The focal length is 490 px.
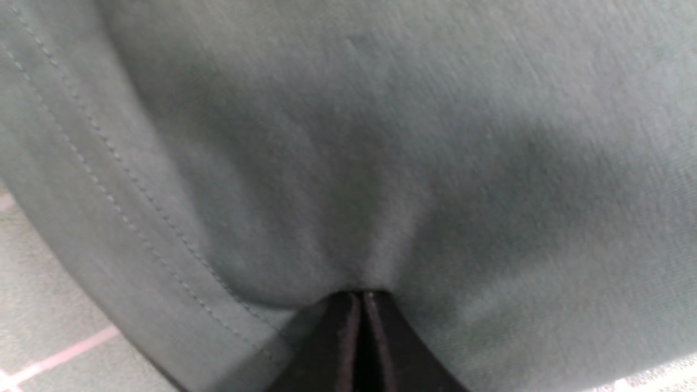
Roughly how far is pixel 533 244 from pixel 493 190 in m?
0.015

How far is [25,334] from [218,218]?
5.7 centimetres

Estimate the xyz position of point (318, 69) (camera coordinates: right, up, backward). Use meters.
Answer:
(-0.007, 0.027, -0.098)

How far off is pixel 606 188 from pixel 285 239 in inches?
2.67

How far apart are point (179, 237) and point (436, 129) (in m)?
0.061

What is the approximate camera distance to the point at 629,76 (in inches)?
3.77

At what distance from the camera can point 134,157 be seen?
10.6 centimetres

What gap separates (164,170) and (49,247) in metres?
0.033

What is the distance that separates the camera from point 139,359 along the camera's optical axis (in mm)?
121

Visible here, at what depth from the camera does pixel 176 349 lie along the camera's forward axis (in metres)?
0.114

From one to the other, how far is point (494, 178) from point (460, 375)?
0.045 m

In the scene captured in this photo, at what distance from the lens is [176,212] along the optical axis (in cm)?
10.9

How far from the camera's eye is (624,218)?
0.102 metres

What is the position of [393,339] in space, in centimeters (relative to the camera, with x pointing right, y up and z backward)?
(0.8, -2.5, -9.0)

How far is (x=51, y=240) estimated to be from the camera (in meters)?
0.110

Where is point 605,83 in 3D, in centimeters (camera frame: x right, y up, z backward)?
(4.9, 2.3, -9.6)

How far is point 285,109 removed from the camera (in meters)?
0.100

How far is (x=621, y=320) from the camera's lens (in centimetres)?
10.8
